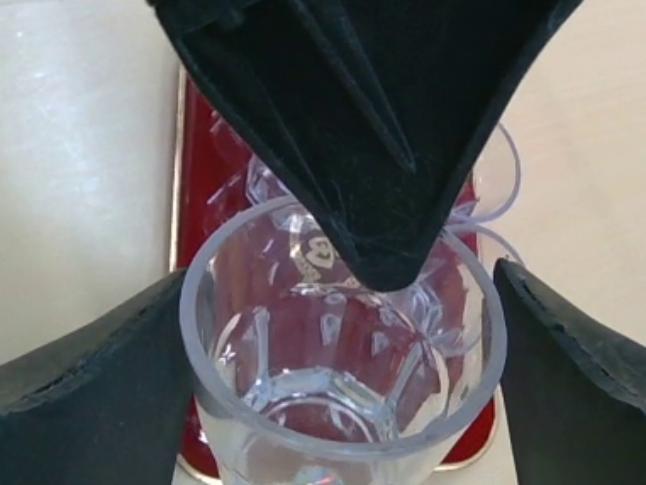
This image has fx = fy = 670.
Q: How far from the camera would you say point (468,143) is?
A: 12.4 cm
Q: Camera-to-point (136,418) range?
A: 10.9 cm
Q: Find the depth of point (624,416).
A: 7.0 cm
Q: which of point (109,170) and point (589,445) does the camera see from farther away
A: Point (109,170)
